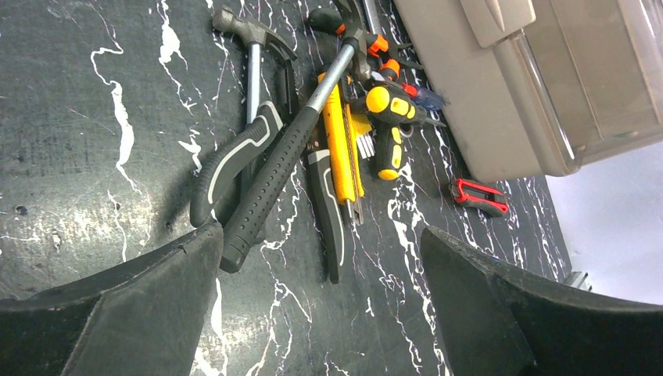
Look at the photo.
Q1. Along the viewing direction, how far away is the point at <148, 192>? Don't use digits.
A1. Seven inches.

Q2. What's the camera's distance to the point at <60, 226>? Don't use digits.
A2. Six inches.

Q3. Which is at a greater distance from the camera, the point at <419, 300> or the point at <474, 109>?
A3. The point at <474, 109>.

